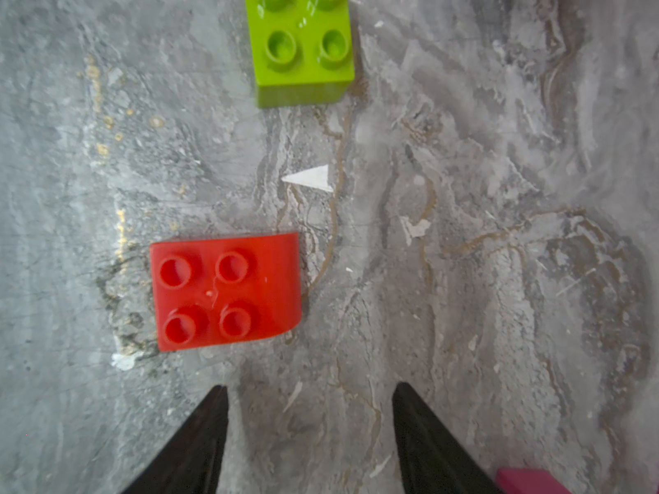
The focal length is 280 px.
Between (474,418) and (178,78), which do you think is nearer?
(178,78)

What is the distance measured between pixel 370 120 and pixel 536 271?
0.109 m

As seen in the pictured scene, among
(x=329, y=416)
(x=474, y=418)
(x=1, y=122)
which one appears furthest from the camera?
(x=474, y=418)

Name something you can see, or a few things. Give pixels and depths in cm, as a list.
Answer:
- rounded red brick [227,291]: 8.6 cm
- lime brick [302,51]: 8.8 cm

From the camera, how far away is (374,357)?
12.5cm

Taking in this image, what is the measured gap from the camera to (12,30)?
0.081 m

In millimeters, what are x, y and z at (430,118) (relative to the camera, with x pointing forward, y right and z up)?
(121, 43, 52)

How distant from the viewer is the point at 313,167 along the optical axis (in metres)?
0.110

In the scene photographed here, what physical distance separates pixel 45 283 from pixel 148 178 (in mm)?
49

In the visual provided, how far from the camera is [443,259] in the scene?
129mm

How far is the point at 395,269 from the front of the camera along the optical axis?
0.124 metres

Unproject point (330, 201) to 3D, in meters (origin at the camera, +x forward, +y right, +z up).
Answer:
(0.113, 0.000, 0.017)

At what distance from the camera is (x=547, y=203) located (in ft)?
0.462

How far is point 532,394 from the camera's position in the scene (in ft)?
0.495

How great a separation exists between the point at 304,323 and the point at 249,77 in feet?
0.303

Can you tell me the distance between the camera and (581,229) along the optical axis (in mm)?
148

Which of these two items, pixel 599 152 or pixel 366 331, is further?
pixel 599 152
